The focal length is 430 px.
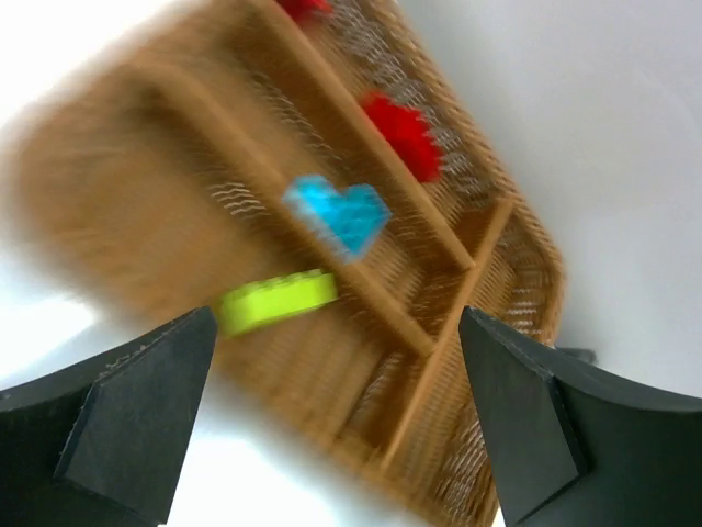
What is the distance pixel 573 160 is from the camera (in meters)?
0.459

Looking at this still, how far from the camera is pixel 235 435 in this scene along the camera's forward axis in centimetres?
28.5

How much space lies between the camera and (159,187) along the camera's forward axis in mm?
266

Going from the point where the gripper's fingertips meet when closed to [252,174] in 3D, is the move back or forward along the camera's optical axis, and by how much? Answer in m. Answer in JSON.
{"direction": "forward", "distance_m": 0.118}

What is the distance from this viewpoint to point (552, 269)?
1.479ft

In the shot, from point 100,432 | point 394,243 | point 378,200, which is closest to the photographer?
point 100,432

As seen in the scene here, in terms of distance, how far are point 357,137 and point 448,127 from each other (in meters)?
0.108

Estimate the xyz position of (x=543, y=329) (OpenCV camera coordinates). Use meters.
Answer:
(0.186, 0.065, 0.422)

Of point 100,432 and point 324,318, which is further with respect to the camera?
point 324,318

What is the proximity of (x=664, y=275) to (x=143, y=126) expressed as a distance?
518 mm

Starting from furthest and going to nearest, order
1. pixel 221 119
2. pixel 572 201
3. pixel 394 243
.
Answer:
pixel 572 201
pixel 394 243
pixel 221 119

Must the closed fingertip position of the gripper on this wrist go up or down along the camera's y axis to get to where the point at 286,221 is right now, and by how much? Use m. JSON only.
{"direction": "up", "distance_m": 0.047}

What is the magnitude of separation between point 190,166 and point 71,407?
0.750 feet

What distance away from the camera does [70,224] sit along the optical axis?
0.637 ft

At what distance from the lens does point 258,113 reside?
314 mm

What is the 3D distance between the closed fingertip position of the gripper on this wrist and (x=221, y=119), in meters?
0.154

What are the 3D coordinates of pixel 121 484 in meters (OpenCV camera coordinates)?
(-0.050, 0.047, 0.091)

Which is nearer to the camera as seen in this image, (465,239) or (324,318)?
(324,318)

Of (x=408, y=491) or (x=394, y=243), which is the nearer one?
(x=408, y=491)

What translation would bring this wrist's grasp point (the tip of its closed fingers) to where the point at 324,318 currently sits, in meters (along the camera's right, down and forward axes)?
(-0.017, 0.024, 0.181)

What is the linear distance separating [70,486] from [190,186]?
0.228m

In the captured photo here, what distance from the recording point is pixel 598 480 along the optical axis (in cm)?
6.7

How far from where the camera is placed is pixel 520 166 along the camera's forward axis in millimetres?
500

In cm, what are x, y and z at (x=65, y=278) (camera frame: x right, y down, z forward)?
(-16.2, 0.8, 23.8)

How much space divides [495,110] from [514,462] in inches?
17.98

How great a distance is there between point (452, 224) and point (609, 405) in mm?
372

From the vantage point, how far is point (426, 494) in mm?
359
